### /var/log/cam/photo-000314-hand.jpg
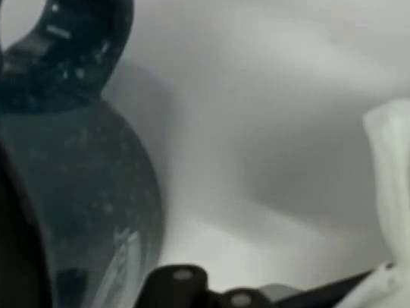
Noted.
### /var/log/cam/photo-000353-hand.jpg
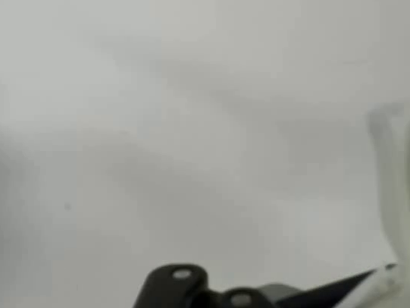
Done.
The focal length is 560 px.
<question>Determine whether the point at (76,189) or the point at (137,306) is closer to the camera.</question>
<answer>the point at (137,306)</answer>
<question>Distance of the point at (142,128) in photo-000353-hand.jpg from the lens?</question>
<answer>~24.8 centimeters</answer>
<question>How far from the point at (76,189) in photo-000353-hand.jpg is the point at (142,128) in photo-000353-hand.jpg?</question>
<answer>~3.7 centimeters</answer>
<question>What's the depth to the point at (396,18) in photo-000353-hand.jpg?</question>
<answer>~25.2 centimeters</answer>
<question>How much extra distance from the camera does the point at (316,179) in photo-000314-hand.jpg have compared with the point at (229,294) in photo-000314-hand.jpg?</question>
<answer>~5.4 centimeters</answer>
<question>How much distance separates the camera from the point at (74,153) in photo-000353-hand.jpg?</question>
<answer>~24.7 centimeters</answer>
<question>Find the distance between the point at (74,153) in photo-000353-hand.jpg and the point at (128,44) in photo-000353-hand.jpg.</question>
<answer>~5.3 centimeters</answer>
